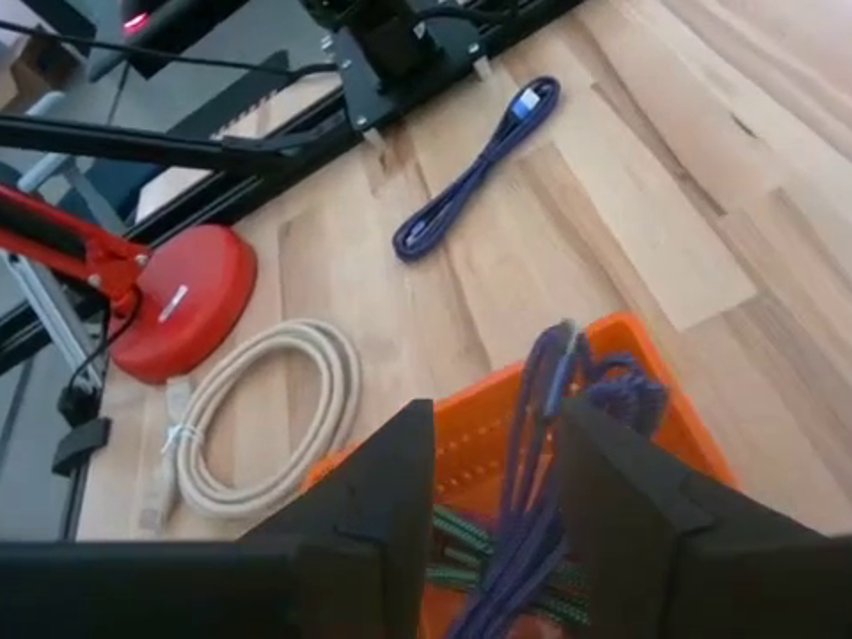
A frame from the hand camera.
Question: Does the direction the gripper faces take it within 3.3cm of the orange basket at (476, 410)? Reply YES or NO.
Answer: NO

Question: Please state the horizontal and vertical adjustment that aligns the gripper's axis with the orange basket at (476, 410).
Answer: 0.3cm right; 6.0cm down

